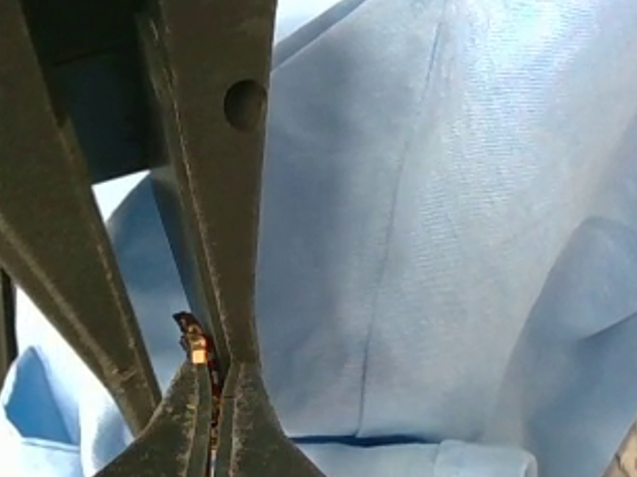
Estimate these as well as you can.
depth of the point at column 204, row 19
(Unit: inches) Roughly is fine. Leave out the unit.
5

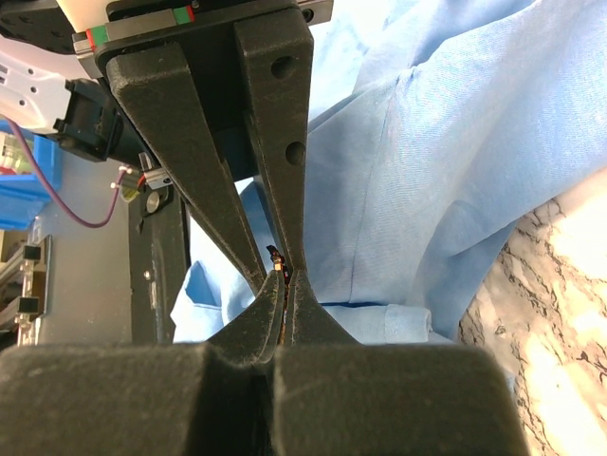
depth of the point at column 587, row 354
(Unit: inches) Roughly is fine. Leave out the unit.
8

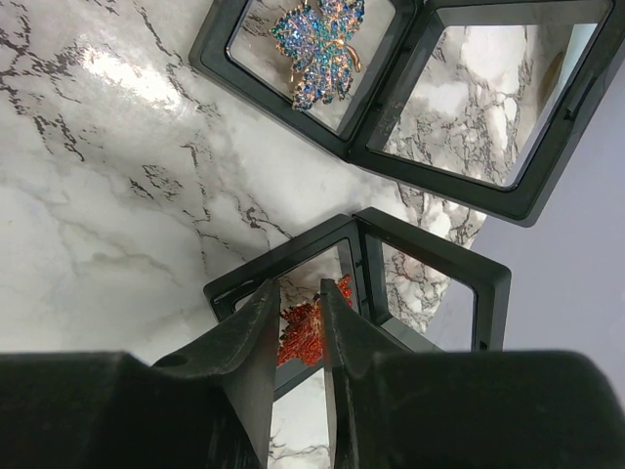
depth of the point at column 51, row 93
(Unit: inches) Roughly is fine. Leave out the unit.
4

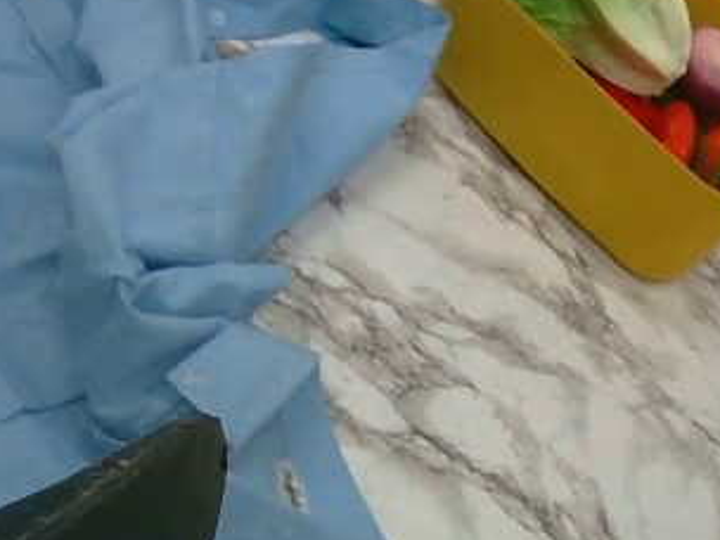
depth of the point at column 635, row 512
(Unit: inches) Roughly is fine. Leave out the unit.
22

